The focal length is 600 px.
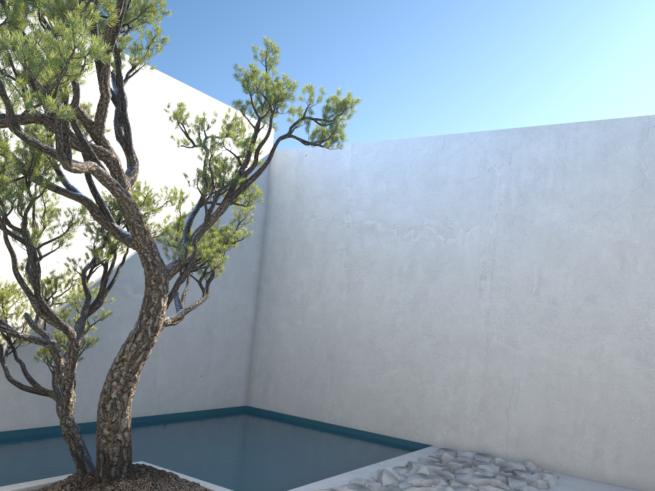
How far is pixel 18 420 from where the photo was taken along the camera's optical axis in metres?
4.26

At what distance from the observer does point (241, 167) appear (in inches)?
134

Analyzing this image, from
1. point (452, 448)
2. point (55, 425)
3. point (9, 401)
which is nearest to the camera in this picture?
point (9, 401)

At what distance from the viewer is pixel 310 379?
19.3ft

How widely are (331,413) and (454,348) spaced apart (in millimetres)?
1411

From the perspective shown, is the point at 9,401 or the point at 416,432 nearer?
the point at 9,401

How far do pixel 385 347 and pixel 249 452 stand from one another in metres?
1.67

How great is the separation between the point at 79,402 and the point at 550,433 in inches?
145

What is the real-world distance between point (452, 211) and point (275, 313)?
2.14 metres

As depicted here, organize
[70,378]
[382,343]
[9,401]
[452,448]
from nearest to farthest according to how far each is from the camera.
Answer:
[70,378], [9,401], [452,448], [382,343]

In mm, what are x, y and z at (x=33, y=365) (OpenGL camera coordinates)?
(-2153, -880, -4356)

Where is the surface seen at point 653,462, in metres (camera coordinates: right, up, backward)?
(2.32, -1.55, -4.17)

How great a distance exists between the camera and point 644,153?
4.55m

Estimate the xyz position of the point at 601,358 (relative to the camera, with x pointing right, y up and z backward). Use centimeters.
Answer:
(207, -85, -447)

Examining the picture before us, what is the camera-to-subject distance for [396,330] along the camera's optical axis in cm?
545

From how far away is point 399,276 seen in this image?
552 centimetres

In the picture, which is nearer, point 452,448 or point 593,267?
point 593,267

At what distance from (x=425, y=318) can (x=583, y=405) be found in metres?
1.46

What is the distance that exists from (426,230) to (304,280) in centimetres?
140

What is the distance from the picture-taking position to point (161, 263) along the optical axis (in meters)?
3.14

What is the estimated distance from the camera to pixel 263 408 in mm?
6151

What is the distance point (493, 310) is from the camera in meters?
4.99

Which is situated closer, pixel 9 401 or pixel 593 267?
pixel 9 401
